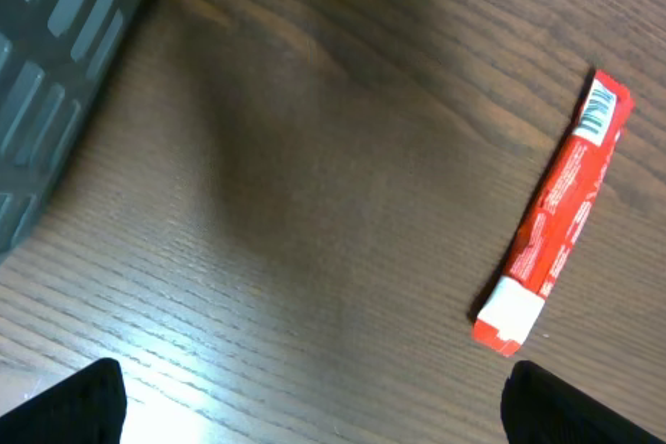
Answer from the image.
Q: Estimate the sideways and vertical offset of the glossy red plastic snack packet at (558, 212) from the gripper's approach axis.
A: right 5.0 inches, down 1.1 inches
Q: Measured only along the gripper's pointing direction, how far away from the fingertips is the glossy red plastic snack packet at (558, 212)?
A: about 5.7 inches
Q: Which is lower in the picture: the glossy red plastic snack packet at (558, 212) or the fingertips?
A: the fingertips
